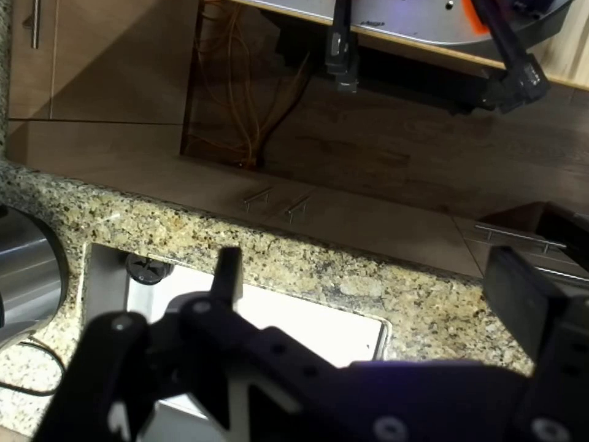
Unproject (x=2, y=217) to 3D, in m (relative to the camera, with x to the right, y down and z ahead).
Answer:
(-0.455, -0.006, 0.691)

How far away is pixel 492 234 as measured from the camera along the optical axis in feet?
3.746

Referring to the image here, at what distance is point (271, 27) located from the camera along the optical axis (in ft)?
4.590

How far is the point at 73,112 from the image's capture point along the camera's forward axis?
876 millimetres

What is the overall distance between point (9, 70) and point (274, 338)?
808mm

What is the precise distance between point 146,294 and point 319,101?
823mm

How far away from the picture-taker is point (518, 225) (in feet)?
4.409

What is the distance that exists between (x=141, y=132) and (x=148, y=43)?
0.731 feet

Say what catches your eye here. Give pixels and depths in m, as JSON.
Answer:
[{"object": "sink", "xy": [316, 318], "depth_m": 0.793}, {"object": "pressure cooker", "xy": [10, 264], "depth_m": 0.639}]

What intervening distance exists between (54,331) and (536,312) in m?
0.858

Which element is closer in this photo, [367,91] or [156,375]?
[156,375]

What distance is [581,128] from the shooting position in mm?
1264

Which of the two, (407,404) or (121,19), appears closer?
(407,404)

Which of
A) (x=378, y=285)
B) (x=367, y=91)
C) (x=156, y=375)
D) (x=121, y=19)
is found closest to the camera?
(x=156, y=375)

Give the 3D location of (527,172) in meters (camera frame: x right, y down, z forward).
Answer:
(0.669, -0.138, 1.311)

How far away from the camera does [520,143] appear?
1.302 meters

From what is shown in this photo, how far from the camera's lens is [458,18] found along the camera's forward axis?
0.458 metres

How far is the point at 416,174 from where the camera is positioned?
1383mm
